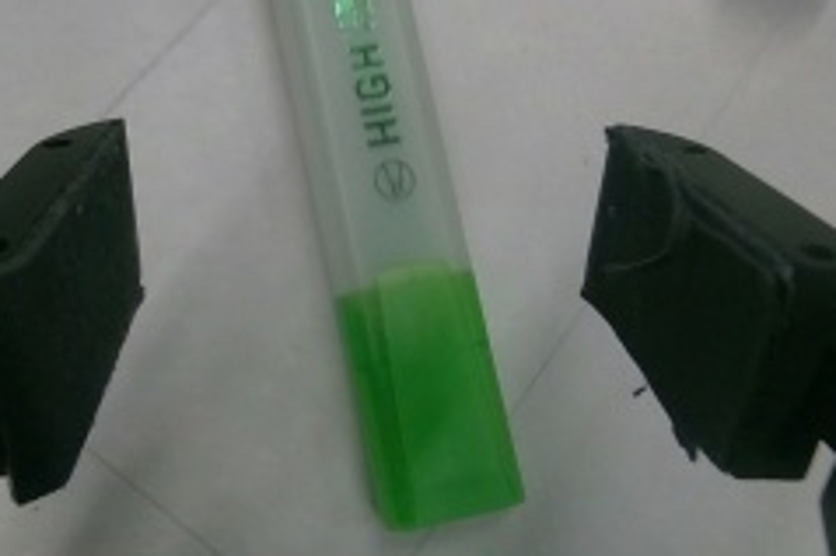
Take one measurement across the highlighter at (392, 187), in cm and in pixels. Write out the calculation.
True span ≈ 2.3 cm
Edges: (314, 205), (447, 175)
Span in the image = √((447 − 314)² + (205 − 175)²) = 136 px
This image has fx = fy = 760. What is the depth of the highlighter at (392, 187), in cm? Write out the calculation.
Distance = focal length × true span / span in the image = 760 × 2.3 / 136 = 12.9 cm
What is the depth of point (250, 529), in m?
0.13
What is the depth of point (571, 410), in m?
0.14
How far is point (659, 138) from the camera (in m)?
0.10
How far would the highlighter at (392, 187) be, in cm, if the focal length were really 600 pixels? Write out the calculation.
Distance = focal length × true span / span in the image = 600 × 2.3 / 136 = 10.1 cm
